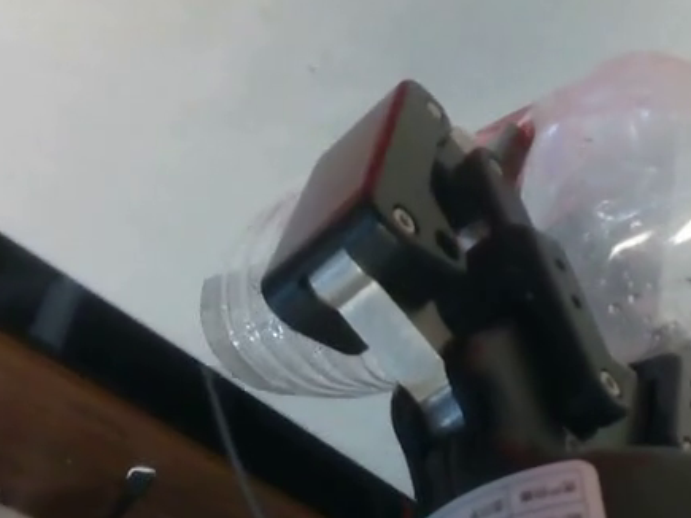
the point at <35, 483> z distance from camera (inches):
47.6
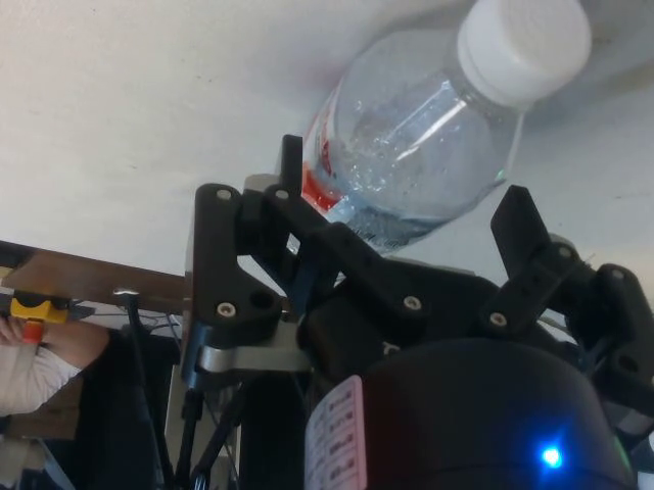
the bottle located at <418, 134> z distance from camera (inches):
7.6
